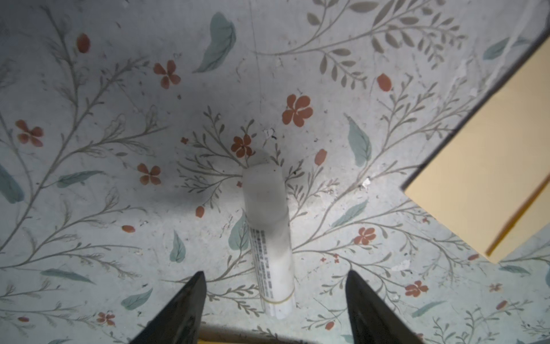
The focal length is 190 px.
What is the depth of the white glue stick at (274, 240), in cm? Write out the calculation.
Real size: about 2.3 cm
Opposite edges: (249, 243), (290, 239)
Size in pixels = sqrt((290 - 249)^2 + (243 - 239)^2) = 41 px
Distance from the camera = focal length * real size / size in pixels = 190 * 2.3 / 41 = 10.7 cm
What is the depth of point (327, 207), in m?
0.128
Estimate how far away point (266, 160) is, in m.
0.115
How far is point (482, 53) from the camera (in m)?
0.100
